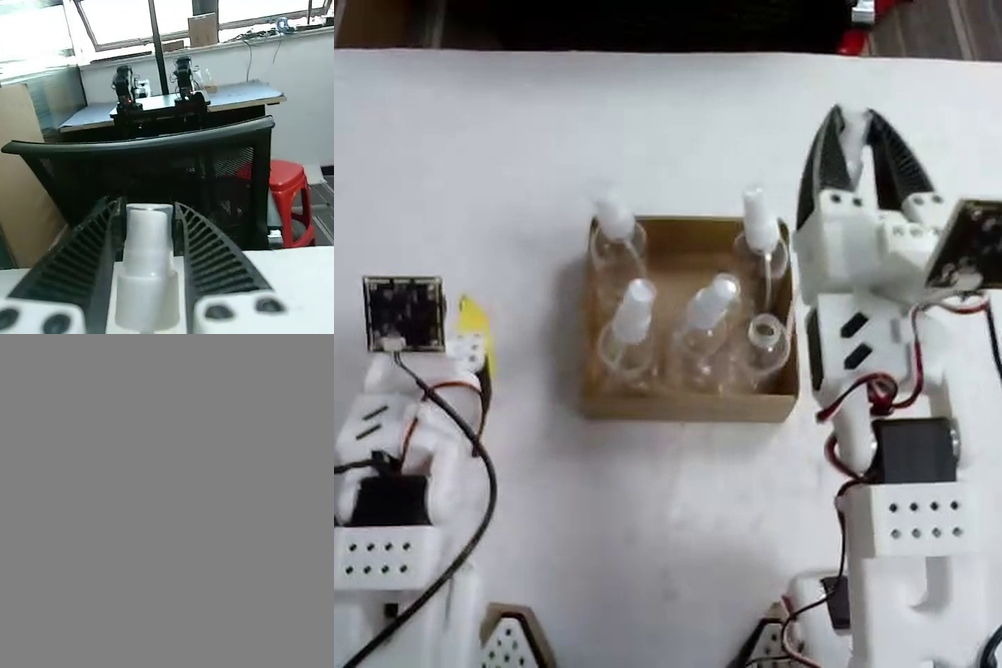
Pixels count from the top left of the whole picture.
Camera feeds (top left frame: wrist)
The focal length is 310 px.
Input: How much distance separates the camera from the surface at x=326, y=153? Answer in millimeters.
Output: 2319 mm
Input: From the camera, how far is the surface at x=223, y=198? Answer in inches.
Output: 26.0 in
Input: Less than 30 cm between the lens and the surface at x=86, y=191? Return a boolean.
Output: False
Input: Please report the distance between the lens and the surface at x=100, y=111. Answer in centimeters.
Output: 198.6 cm
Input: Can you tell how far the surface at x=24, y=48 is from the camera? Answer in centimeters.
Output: 155.9 cm
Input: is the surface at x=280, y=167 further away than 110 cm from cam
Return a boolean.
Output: True
